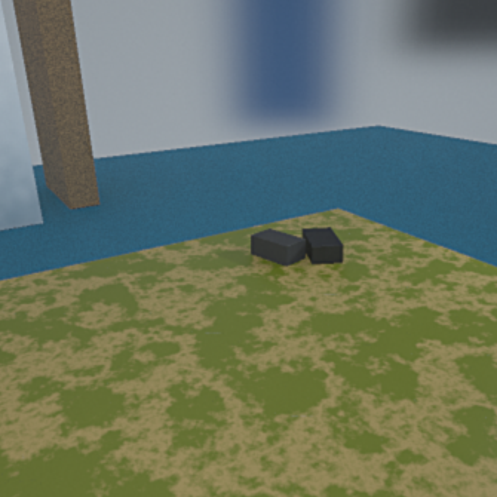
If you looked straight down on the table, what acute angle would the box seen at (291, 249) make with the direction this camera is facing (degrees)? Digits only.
44
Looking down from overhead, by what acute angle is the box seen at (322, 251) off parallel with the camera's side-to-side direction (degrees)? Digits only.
85
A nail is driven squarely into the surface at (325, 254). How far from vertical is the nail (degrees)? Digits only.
89
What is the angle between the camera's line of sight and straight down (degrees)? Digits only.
69
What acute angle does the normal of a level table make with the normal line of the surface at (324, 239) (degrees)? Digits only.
2
